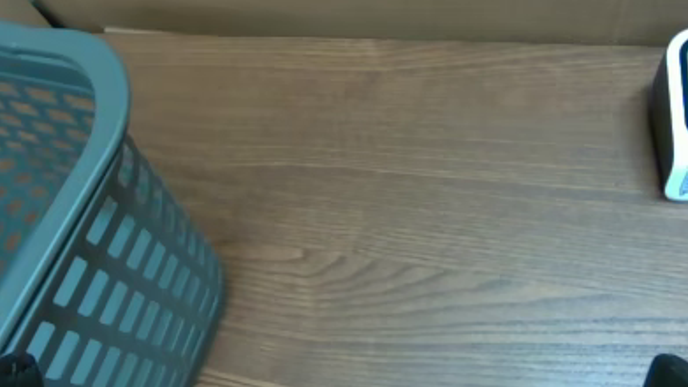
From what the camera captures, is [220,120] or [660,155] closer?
[660,155]

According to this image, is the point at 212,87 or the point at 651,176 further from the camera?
the point at 212,87

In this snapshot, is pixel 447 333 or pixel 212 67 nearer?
pixel 447 333

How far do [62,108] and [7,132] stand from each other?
0.405ft

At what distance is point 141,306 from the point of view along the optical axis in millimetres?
374

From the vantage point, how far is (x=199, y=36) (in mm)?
704

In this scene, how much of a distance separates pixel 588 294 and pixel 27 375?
0.462 m

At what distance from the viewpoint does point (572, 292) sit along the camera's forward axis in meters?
0.474

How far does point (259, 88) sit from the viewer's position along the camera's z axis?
0.641 metres

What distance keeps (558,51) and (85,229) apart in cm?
48.2

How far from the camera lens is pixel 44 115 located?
0.403 metres

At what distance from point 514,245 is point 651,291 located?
111 mm

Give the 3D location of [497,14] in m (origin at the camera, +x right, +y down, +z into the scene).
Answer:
(0.156, -0.183, 0.584)

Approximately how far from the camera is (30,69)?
0.349 metres

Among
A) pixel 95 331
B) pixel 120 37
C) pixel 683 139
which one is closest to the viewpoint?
pixel 95 331

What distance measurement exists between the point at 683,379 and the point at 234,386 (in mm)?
464

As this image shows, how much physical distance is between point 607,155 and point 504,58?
146mm

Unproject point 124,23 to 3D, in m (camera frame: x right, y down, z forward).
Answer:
(-0.303, -0.234, 0.775)

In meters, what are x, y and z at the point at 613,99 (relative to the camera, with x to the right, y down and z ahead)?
(0.255, -0.089, 0.544)

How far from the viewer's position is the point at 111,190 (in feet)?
1.037

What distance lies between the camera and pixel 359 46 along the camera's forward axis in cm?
63.8

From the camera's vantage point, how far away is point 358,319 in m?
0.502

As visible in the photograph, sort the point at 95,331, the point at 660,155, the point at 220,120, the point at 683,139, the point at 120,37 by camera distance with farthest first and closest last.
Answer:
the point at 120,37 > the point at 220,120 > the point at 660,155 > the point at 683,139 > the point at 95,331
